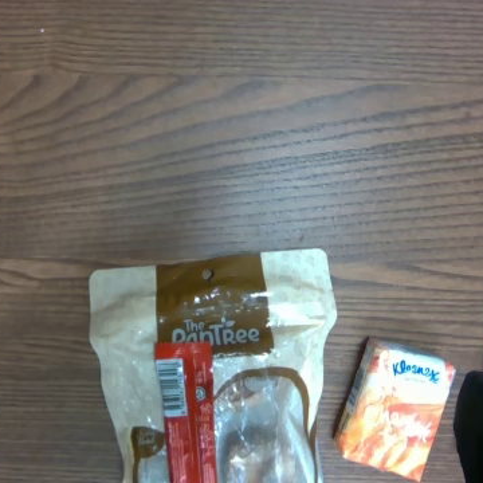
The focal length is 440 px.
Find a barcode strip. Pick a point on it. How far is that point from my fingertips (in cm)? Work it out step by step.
Where the fingertips would meet: pixel (213, 397), depth ≈ 9.5 cm
Barcode strip: pixel (169, 366), depth ≈ 25.2 cm
Forward = object depth − fingertip depth = 25.2 − 9.5 = 15.7 cm
Right of the fingertips ≈ -2.7 cm
Down from the fingertips ≈ 3.8 cm
Straight-line distance = √(forward² + right² + down²) = √(15.7² + (-2.7)² + 3.8²) = 16.4 cm
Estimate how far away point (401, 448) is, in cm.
26.4
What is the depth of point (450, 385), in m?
0.266
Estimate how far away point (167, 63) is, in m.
0.286
